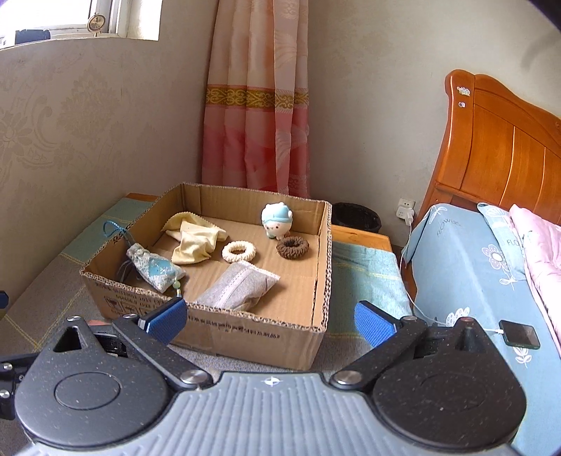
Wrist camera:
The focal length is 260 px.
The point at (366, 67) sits 892 millimeters from the camera.
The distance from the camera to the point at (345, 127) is 1063 millimeters.
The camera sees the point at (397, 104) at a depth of 942 millimeters.
